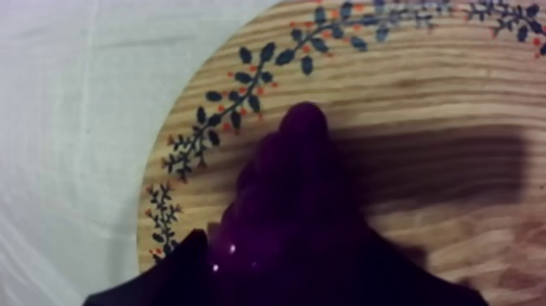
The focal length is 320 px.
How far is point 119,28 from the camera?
6.75 inches

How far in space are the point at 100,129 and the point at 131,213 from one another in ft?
0.198

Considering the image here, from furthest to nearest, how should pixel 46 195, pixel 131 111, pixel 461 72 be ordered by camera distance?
pixel 46 195 > pixel 131 111 > pixel 461 72

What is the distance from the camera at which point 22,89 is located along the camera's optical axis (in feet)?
0.716

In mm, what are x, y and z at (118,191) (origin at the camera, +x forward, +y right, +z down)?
(193, -104, 24)

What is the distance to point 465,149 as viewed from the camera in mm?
113

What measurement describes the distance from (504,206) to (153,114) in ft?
0.628

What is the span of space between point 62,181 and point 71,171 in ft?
0.060

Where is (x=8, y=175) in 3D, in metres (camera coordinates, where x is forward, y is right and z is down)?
(0.245, -0.280, 0.021)

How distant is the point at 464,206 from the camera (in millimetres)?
118

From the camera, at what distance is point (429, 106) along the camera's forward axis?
0.114 metres

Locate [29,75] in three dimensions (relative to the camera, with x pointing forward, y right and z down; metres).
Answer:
(0.211, -0.217, -0.072)

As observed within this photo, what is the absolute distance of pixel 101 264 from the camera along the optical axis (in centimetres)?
21.5

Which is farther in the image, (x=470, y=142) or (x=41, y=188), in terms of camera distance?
(x=41, y=188)

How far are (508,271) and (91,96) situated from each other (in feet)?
0.891

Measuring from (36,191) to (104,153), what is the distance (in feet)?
0.386

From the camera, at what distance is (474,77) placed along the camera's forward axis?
106 mm

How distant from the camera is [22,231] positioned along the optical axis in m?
0.257

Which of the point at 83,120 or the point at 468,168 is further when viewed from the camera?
the point at 83,120

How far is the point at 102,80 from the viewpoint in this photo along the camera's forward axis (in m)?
0.183

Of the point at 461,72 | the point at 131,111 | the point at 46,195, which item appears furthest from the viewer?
the point at 46,195

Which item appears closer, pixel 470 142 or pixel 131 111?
pixel 470 142

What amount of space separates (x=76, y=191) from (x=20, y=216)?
0.427 ft
